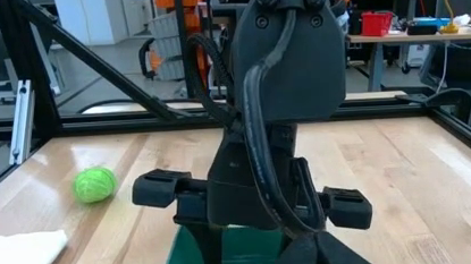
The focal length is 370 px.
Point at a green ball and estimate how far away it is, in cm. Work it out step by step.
Location: (94, 184)
Endpoints: (90, 169), (98, 201)
Span in pixels = √((98 - 90)² + (201 - 169)²) = 33 px
Actual span ≈ 4.2 cm
Depth = focal length · actual span / span in pixels = 370 · 4.2 / 33 = 47.1 cm
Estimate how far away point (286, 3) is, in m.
0.189
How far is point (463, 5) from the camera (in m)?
2.605
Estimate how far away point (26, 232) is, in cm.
42.3
